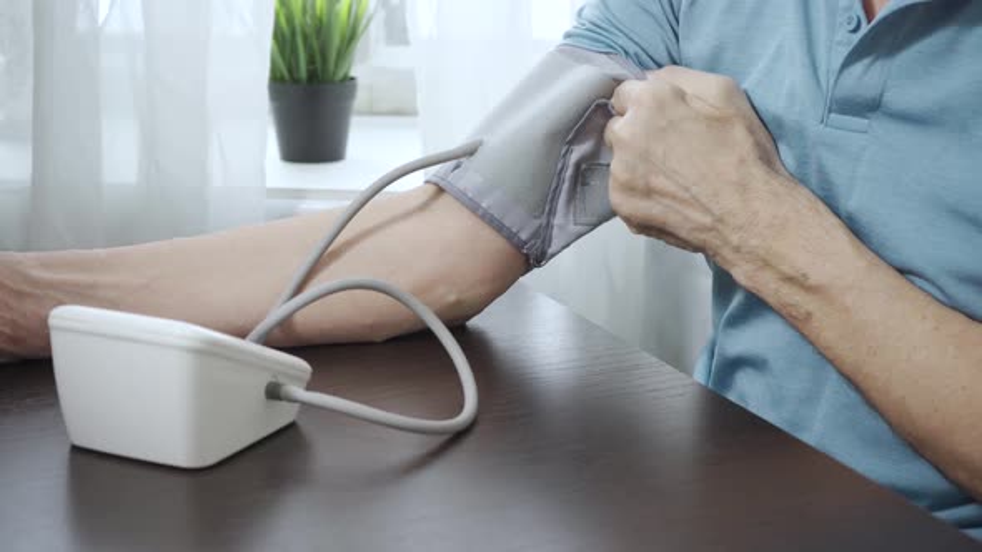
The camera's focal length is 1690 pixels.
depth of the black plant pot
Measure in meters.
Around 1.66m.
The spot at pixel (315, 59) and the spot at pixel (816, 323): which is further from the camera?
I'd go with the spot at pixel (315, 59).
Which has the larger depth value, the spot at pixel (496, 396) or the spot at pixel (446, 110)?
Farther: the spot at pixel (446, 110)
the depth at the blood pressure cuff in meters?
I'd estimate 1.09m.
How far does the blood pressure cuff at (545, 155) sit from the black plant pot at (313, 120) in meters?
0.61m or so.
